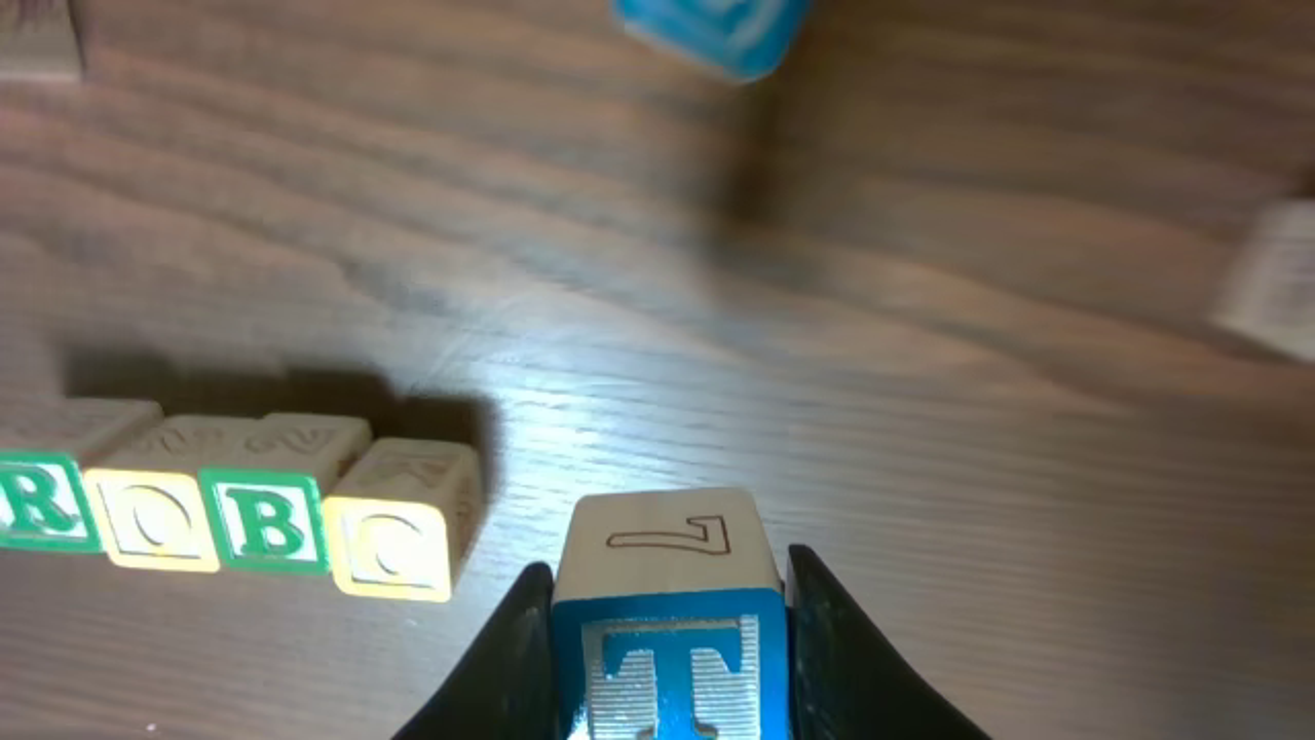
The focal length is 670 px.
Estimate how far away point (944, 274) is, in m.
0.163
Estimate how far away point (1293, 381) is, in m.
0.168
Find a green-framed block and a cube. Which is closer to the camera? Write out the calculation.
Green-framed block: pixel (261, 502), depth ≈ 16.3 cm
Cube: pixel (668, 599), depth ≈ 8.2 cm
Depths: 8.2 < 16.3
Closer: cube
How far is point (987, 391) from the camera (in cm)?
17.4
